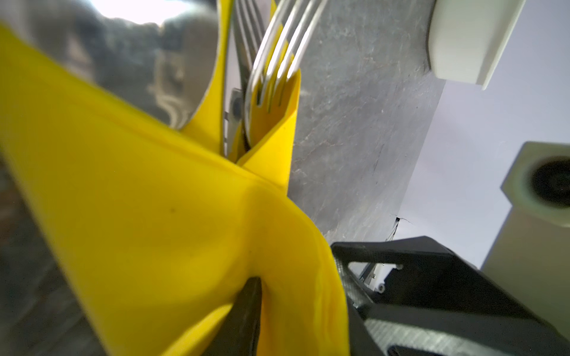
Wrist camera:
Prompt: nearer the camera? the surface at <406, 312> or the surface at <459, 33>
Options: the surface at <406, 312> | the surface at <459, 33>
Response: the surface at <406, 312>

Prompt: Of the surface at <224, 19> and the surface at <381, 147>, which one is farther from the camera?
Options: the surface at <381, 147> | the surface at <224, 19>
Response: the surface at <381, 147>

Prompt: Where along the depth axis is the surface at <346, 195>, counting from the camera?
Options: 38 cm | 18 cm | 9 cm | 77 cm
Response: 18 cm

